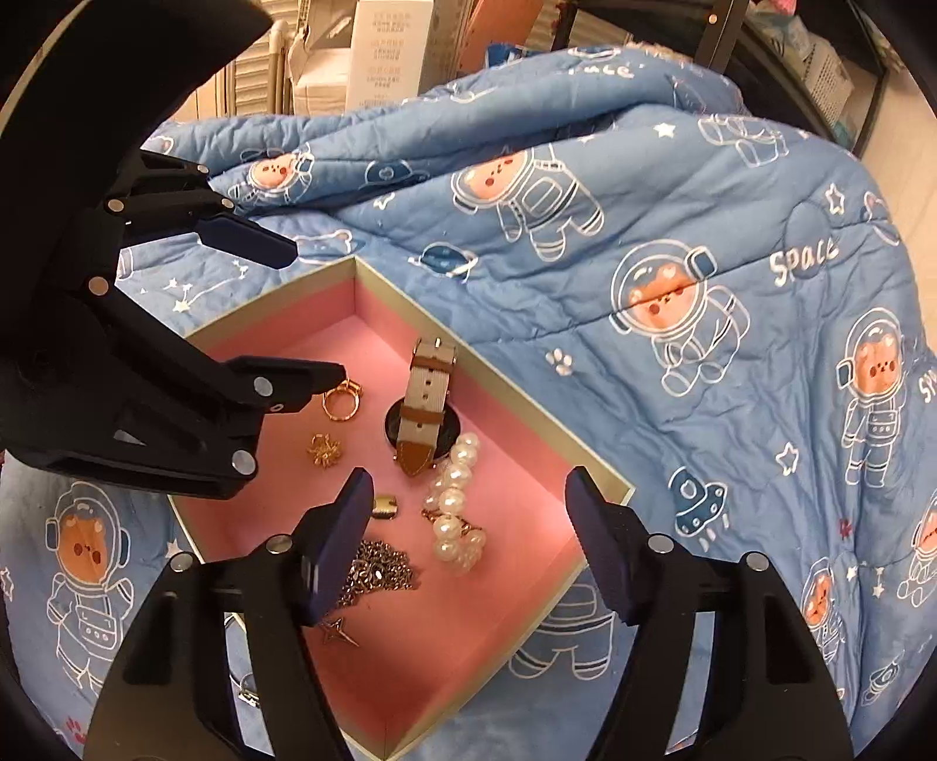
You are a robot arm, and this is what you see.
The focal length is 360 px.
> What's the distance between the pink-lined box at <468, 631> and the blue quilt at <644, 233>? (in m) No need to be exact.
They're about 0.25 m apart.
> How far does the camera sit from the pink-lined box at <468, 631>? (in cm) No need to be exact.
It's about 13 cm away.
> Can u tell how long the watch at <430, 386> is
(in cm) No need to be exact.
About 6 cm.
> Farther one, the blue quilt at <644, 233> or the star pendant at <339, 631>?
I'd go with the blue quilt.
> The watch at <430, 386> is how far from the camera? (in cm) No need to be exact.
Depth: 15 cm.
